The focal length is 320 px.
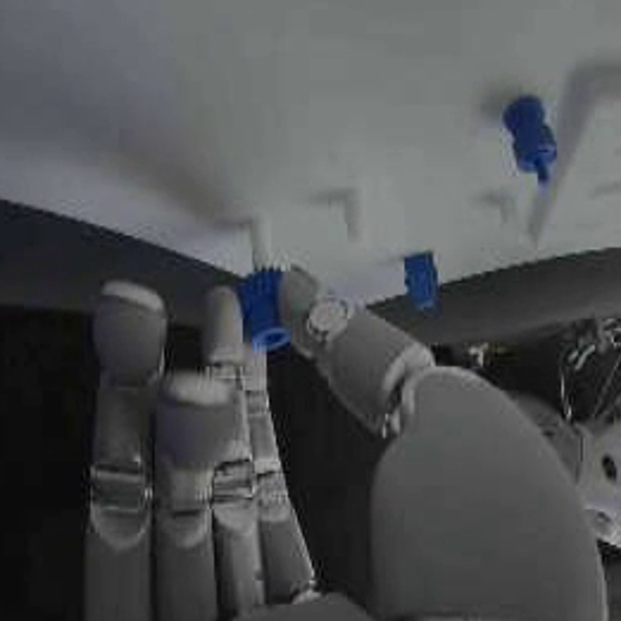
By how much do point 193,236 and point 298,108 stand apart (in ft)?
0.211

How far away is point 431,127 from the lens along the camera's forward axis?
95 millimetres

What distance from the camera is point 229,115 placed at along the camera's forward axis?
0.083 m

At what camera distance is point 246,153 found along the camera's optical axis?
3.80 inches

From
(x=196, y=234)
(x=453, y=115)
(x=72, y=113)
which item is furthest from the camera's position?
(x=196, y=234)

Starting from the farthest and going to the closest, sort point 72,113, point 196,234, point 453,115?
1. point 196,234
2. point 453,115
3. point 72,113

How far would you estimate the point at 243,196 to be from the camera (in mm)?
115

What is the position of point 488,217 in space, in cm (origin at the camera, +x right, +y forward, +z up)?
(9.0, 15.2, 4.2)

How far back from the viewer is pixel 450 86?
8.0cm

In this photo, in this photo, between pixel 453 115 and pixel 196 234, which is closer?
pixel 453 115

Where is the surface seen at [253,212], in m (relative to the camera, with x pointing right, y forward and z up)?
(-0.022, 0.126, 0.031)

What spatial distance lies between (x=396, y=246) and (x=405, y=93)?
9.9 cm

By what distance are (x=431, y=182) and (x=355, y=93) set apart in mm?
54

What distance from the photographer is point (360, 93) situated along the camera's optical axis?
0.083 meters

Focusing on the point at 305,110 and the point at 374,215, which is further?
the point at 374,215

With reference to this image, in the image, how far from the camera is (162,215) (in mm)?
111

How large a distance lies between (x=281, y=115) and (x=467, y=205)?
97 millimetres

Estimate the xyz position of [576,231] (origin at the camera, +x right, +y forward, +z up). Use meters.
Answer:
(0.162, 0.162, 0.049)

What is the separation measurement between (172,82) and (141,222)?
5.3cm

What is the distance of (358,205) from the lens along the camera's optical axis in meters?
0.127

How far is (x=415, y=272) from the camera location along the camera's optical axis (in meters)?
0.186

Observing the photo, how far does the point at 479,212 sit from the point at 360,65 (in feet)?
0.332

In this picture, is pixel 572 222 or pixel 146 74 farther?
pixel 572 222
